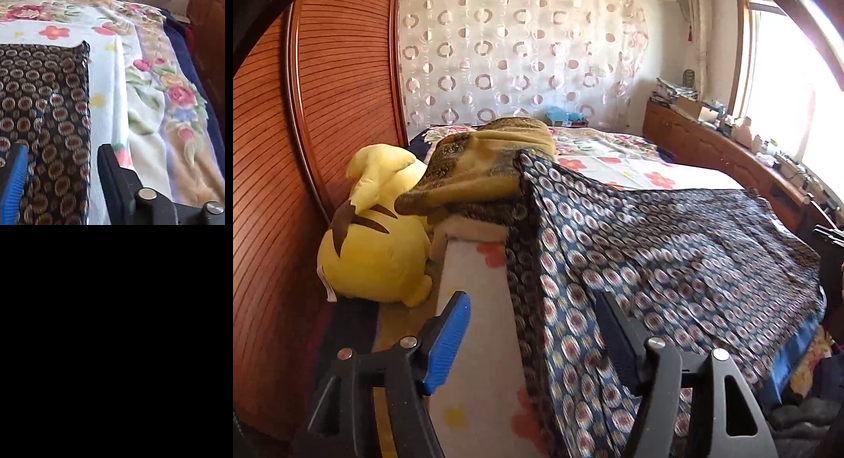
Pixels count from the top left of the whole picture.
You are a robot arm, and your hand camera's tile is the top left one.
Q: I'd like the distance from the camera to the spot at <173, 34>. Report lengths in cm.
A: 115.4
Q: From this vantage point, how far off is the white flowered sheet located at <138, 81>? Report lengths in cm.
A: 79.2
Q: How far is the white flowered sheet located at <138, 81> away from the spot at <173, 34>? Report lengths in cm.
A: 53.0
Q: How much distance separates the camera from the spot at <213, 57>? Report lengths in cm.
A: 152.8
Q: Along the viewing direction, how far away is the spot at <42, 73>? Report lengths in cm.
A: 26.6
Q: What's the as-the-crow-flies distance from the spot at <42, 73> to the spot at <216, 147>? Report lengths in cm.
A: 55.9
